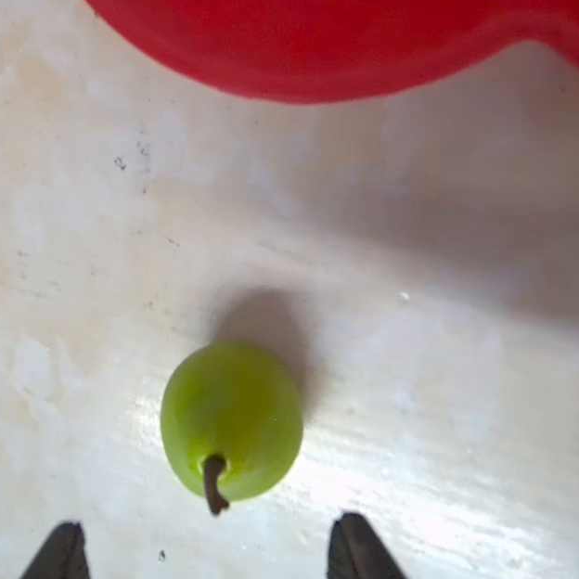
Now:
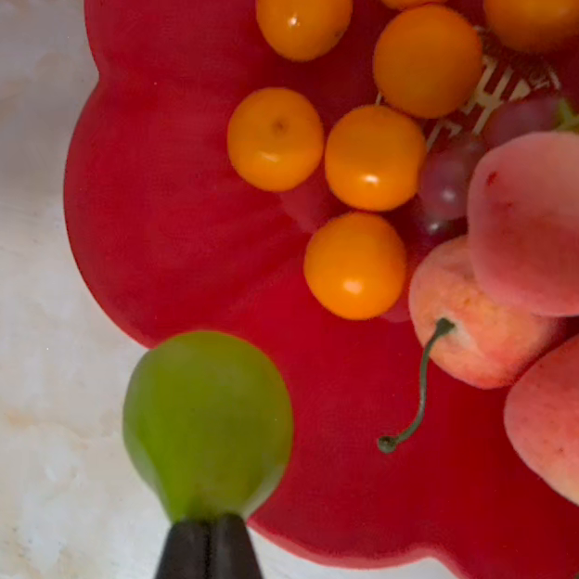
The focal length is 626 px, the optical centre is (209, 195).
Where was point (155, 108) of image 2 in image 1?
out of view
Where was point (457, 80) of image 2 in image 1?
out of view
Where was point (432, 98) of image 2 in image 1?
out of view
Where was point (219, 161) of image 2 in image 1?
out of view
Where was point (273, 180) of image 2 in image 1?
out of view
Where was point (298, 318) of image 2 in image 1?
out of view
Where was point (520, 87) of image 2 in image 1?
out of view
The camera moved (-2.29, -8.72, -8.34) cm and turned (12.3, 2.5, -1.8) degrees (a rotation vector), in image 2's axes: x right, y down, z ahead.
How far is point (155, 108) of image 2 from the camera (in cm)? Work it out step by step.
In image 1: out of view, so can't triangulate
Estimated depth ≈ 21.4 cm
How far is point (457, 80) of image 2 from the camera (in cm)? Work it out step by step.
In image 1: out of view, so can't triangulate
Estimated depth ≈ 18.6 cm
